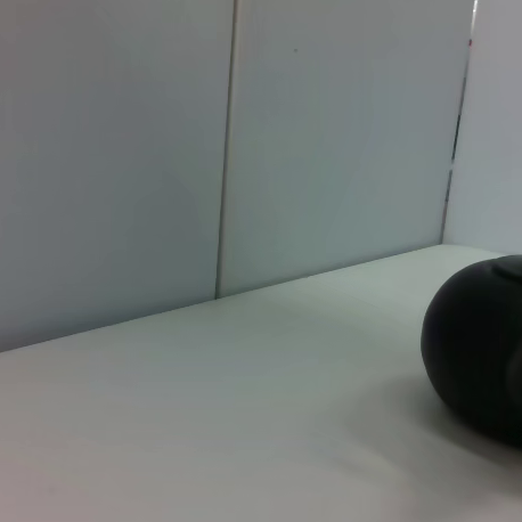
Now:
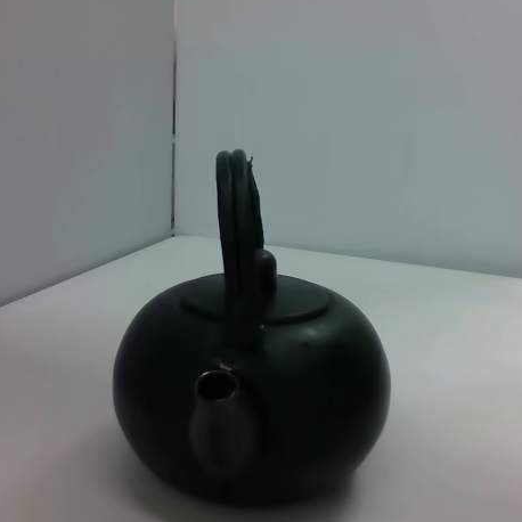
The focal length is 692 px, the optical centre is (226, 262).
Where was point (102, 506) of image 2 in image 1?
[409, 429]
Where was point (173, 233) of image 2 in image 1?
[441, 241]
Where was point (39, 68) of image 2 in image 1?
[353, 80]
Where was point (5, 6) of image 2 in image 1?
[335, 26]
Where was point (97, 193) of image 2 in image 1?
[382, 194]
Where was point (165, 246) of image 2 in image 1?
[435, 252]
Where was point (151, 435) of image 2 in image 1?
[461, 375]
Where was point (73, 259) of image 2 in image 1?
[354, 250]
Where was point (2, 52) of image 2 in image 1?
[328, 65]
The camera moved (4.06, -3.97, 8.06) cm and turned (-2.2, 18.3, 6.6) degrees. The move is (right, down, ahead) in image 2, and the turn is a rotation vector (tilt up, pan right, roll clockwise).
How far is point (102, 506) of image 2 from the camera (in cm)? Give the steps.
Match in image 1: (409, 429)
Lens distortion: small
Without the rotation = (409, 429) rotated by (2.2, -18.3, -6.6) degrees = (199, 387)
Parallax in y = 387 − 506 = -119 px
Pixels from centre = 387 − 262 = 125 px
Depth = (focal length × move down − pixels from centre × move ahead) / parallax = (692 × (-3.97) − 125 × 8.06) / (-119) = (-2747.24 − 1007.5) / (-119) = -3754.74 / (-119) = 31.6 cm
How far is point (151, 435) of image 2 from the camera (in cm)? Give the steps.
Match in image 1: (461, 375)
Lens distortion: small
Without the rotation = (461, 375) rotated by (2.2, -18.3, -6.6) degrees = (240, 329)
Parallax in y = 329 − 435 = -106 px
Pixels from centre = 329 − 262 = 67 px
Depth = (focal length × move down − pixels from centre × move ahead) / parallax = (692 × (-3.97) − 67 × 8.06) / (-106) = (-2747.24 − 540.02) / (-106) = -3287.26 / (-106) = 31.0 cm
